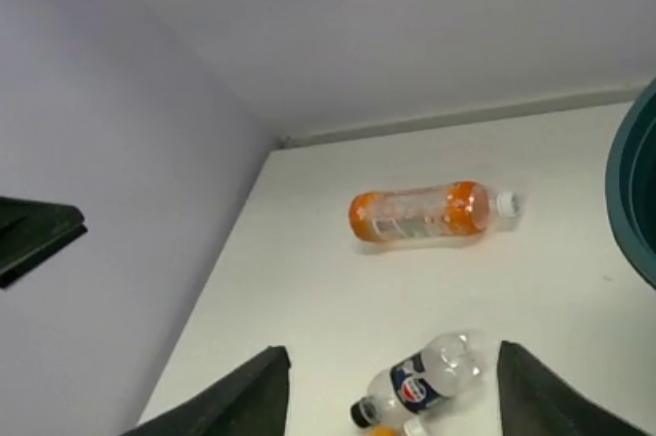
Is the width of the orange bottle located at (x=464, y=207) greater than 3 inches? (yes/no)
No.
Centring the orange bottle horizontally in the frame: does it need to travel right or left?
left
